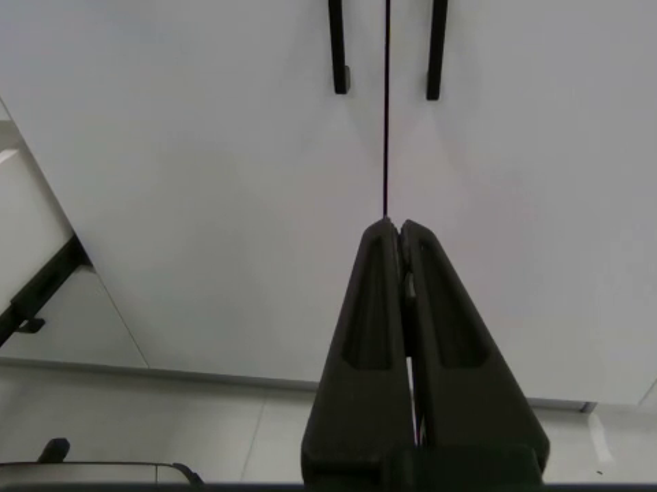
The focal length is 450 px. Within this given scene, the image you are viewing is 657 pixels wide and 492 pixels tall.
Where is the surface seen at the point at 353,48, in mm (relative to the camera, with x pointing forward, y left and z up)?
(382, -22, 169)

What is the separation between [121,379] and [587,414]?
2.768 feet

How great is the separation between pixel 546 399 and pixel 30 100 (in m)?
0.832

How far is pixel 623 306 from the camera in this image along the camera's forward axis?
52.2cm

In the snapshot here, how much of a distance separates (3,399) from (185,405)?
1.116 feet

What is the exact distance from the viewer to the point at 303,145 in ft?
1.471

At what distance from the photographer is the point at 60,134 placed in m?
0.492

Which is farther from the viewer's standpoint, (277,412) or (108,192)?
(277,412)

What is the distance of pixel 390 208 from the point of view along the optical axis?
479 millimetres

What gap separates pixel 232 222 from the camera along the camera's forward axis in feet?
1.734

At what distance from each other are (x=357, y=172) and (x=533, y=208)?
0.187m

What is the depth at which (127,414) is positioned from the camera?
81.5 cm

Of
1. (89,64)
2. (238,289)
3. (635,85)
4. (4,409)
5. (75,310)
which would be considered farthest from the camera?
(4,409)

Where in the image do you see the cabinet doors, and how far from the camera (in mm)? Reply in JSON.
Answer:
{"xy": [207, 205], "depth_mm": 518}

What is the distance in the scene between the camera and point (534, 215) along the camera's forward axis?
457mm

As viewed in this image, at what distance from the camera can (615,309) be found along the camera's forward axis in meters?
0.525

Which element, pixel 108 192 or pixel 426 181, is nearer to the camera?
pixel 426 181

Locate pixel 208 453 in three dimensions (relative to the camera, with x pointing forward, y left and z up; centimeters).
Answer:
(75.1, 19.5, -34.2)
